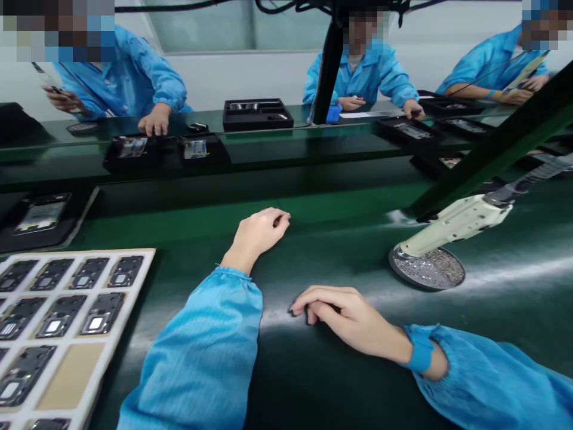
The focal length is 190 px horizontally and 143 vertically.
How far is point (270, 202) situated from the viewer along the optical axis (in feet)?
1.61

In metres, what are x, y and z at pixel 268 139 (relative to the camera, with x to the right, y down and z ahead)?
(-0.082, -0.437, 0.856)

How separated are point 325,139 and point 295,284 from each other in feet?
2.61

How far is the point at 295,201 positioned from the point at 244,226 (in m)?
0.19

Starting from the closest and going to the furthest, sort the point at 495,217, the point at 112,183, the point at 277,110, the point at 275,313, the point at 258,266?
the point at 495,217
the point at 275,313
the point at 258,266
the point at 112,183
the point at 277,110

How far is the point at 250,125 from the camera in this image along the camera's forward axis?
798 millimetres

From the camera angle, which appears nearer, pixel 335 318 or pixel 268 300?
pixel 335 318

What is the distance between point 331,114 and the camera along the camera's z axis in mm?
851

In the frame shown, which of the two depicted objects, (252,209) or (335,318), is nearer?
(335,318)

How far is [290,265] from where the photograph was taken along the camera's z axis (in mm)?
353

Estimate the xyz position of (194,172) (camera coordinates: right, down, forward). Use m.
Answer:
(-0.285, -0.171, 0.577)

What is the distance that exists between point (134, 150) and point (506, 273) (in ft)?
3.44

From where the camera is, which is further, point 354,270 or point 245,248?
point 354,270

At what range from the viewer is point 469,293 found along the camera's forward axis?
34.1cm

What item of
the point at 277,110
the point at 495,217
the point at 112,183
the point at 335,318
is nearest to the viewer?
the point at 495,217

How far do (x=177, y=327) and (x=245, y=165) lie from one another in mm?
564

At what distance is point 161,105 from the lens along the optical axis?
0.72 meters

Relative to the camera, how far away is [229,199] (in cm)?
49.5

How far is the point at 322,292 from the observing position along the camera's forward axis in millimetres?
255

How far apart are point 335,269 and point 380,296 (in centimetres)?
8.7

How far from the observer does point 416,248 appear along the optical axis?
0.29 m

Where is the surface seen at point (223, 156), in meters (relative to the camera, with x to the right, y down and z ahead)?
(-0.209, -0.258, 0.631)

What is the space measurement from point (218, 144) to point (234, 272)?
619 mm
